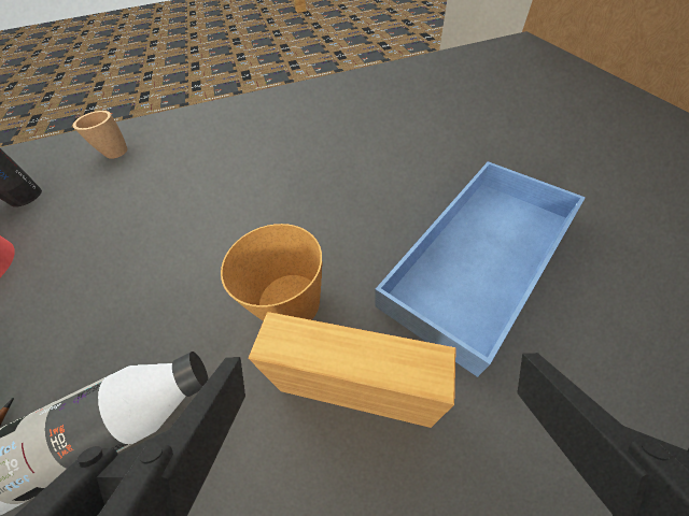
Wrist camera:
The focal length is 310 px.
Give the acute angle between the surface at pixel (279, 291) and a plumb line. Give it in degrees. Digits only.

90

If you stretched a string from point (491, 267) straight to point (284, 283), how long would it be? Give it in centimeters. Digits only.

20

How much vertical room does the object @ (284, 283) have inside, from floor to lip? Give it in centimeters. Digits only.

6

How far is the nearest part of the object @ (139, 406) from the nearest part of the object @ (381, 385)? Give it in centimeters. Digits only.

5

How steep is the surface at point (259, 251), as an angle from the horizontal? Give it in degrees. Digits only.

81

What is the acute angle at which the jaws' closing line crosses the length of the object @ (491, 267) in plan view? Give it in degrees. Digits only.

50

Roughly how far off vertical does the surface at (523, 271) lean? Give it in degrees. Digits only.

90

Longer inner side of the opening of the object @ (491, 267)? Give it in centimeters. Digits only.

21

